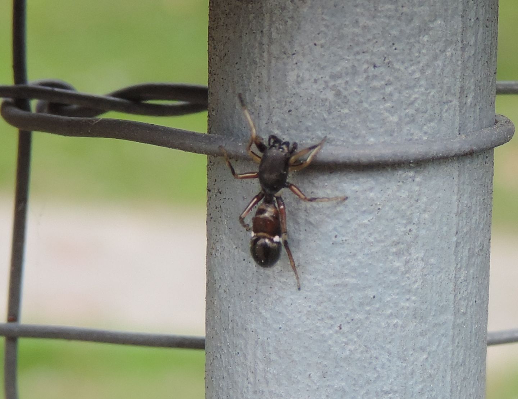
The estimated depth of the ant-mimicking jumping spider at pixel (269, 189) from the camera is 3.9 inches.
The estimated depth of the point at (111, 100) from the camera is 4.7 inches.
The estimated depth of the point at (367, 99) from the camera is 3.8 inches.
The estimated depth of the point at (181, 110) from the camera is 4.8 inches.
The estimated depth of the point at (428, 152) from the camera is 3.8 inches.
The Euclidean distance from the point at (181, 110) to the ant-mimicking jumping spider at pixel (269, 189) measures 1.0 inches.
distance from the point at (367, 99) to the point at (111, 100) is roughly 1.3 inches
